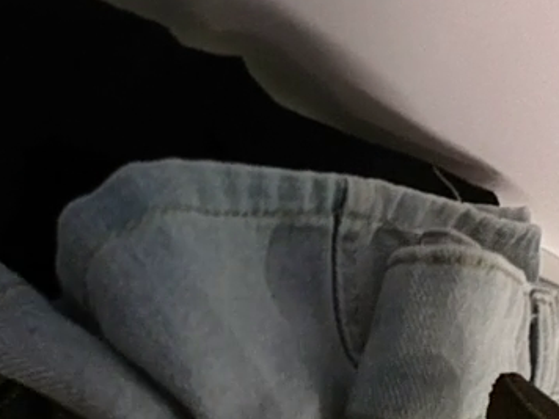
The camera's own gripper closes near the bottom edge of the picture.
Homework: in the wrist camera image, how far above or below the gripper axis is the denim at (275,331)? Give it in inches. 0.3 up
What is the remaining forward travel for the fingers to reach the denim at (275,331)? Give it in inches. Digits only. 0.6
